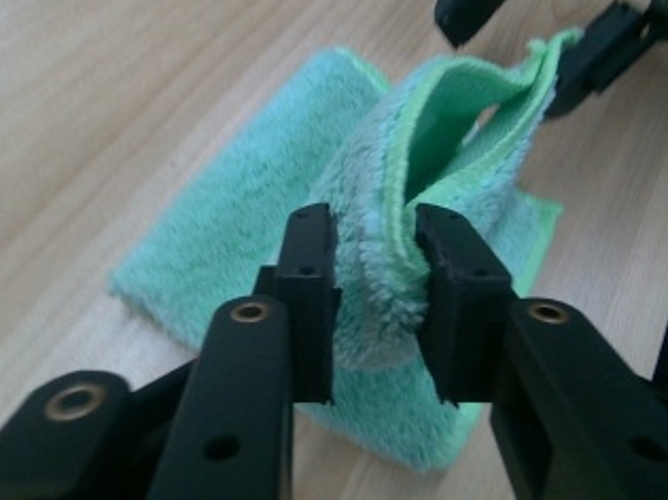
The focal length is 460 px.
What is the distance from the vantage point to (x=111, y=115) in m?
0.186

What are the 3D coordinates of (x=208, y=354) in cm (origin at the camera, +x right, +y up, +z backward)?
(-1.8, -1.5, -6.7)

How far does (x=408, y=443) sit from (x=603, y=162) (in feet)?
0.524

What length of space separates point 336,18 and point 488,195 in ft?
0.462

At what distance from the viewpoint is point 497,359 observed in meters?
0.083

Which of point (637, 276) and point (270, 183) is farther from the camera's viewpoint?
point (637, 276)

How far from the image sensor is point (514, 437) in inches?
2.95

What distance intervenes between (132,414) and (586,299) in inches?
7.06

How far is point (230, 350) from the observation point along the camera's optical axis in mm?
68

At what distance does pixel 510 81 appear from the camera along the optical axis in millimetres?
139

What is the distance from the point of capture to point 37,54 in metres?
0.191

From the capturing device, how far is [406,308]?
0.096 meters

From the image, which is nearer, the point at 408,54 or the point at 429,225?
the point at 429,225

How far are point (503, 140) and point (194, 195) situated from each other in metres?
0.104

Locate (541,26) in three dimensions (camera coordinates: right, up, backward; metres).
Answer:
(0.110, 0.119, -0.240)

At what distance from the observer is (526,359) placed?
2.71 inches

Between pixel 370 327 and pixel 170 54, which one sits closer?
pixel 370 327
